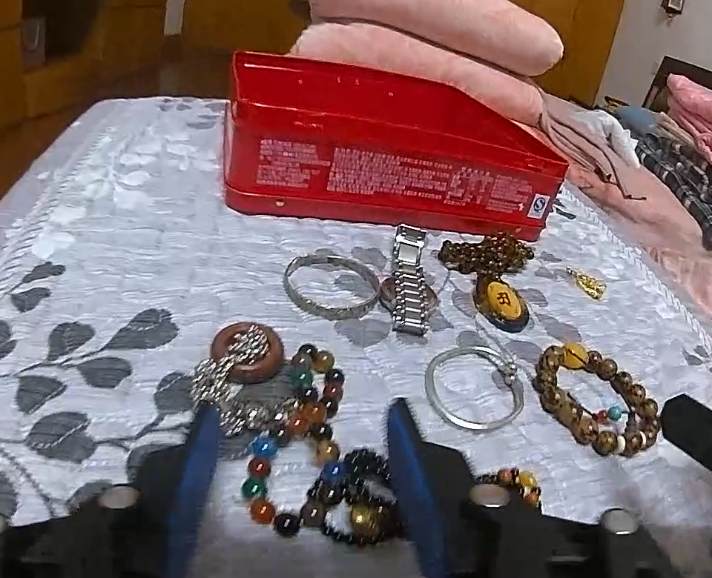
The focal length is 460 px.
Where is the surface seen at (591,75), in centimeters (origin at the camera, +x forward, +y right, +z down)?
(303.0, 194.3, -169.6)

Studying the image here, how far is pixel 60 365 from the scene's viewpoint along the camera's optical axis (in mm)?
146

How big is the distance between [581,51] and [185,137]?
3676 millimetres

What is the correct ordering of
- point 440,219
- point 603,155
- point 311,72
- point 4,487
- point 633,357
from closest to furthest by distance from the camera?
point 4,487, point 633,357, point 440,219, point 311,72, point 603,155

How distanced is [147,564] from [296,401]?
0.341 feet

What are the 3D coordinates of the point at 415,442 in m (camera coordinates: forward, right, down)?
(0.098, 0.014, 0.034)

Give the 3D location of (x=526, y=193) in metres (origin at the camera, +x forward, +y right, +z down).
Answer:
(0.315, 0.127, -0.069)

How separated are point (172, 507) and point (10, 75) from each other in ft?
6.275

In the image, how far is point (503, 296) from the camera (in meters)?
0.251

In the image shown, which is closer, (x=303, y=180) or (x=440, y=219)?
(x=303, y=180)

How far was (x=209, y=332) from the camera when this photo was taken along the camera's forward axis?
18.5 cm

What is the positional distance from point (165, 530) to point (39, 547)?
0.024 m

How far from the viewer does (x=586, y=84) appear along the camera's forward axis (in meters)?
3.083

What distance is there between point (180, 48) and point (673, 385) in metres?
4.086

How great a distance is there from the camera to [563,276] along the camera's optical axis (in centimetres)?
31.0

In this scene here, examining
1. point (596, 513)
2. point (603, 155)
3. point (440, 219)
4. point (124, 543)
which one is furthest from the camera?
point (603, 155)

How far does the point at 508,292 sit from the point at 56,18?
7.887ft

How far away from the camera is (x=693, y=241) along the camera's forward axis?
0.923 m

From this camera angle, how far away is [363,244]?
0.275m

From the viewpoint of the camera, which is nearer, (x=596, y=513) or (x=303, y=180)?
(x=596, y=513)

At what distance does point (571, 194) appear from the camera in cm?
47.9

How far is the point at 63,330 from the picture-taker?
0.528 feet

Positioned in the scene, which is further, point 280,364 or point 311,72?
point 311,72
